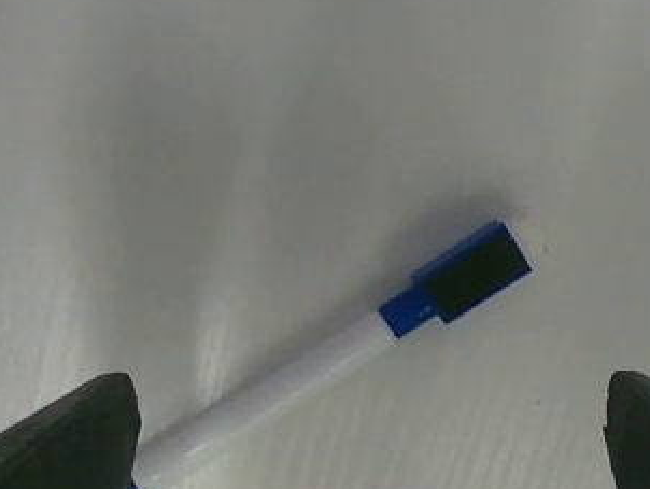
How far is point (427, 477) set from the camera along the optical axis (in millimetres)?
203

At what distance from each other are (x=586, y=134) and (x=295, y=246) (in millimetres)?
73

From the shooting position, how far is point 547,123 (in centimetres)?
19.4

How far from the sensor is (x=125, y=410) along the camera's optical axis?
144mm

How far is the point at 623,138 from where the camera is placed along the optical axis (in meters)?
0.196

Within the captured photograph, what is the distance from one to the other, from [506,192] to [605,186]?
0.080 ft

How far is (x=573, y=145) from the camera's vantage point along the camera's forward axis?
19.5 centimetres

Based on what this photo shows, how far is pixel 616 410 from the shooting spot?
13.8 cm

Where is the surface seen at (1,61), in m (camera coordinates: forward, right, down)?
(0.185, -0.069, -0.039)

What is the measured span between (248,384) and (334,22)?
0.085m

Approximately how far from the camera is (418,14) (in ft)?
0.621

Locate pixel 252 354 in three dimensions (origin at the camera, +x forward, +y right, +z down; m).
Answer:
(0.196, -0.017, 0.026)

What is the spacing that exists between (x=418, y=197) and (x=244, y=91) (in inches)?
1.81

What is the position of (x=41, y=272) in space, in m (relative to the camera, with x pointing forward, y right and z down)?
(0.191, -0.063, 0.006)

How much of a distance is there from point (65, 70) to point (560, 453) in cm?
14.6

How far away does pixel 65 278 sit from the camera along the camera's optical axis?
192mm

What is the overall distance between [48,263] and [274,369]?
0.056 metres

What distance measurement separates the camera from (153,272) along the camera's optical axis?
0.633 feet
